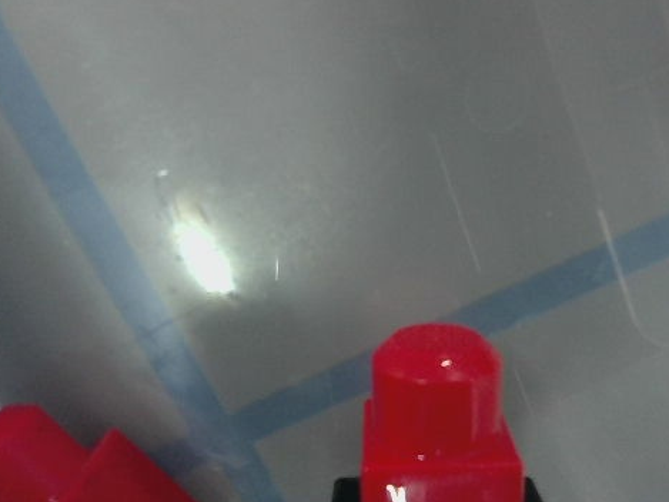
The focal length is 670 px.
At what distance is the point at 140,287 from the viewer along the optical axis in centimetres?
17.7

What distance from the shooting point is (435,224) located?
0.173 meters

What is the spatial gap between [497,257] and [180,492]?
0.104 m

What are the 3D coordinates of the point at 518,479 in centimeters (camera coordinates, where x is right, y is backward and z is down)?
(3.6, -12.6, 4.5)

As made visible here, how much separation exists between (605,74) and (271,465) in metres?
0.139

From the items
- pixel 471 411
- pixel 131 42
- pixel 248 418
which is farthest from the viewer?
pixel 248 418

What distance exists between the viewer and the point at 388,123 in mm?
166

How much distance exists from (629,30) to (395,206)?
0.235ft

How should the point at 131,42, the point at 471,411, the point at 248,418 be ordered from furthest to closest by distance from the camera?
the point at 248,418 > the point at 131,42 > the point at 471,411

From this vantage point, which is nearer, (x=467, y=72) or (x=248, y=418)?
(x=467, y=72)

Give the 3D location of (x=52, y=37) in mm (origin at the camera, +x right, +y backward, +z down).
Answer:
(-65, -161, -49)

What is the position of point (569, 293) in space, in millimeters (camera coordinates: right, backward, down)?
(65, -179, 11)

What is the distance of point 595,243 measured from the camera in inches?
6.88

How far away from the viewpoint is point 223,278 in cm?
17.7

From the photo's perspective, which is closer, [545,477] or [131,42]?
[131,42]

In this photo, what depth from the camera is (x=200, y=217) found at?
172 millimetres

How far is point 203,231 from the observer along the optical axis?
17.4 cm

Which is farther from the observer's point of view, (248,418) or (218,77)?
(248,418)

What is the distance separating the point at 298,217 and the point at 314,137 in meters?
0.021

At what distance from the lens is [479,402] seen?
0.425 feet

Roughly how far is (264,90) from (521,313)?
8.9 cm

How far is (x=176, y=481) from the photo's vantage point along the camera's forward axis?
192mm
